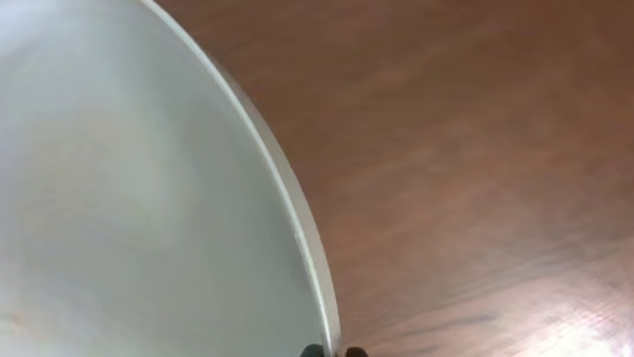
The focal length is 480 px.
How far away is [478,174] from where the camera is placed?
0.251 metres

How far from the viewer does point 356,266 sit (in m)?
0.246

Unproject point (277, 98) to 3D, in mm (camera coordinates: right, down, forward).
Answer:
(-20, -41, 250)

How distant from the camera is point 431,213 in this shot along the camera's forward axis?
24.9 centimetres

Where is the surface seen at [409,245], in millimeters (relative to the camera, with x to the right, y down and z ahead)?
(48, 35, 247)

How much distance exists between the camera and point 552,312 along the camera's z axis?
24.7cm

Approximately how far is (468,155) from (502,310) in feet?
0.275

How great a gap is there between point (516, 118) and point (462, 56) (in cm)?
4.4

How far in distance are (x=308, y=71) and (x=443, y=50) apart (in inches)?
2.84

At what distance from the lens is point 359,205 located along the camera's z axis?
248 millimetres

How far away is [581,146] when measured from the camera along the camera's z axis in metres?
0.253

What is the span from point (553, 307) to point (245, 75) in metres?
0.203

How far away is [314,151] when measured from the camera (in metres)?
0.249

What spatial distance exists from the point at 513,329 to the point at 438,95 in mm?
130

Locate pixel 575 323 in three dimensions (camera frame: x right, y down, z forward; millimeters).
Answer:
(139, 78, 247)

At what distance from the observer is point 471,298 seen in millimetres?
246

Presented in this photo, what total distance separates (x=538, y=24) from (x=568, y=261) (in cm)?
12.9

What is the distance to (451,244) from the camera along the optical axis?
0.248 metres
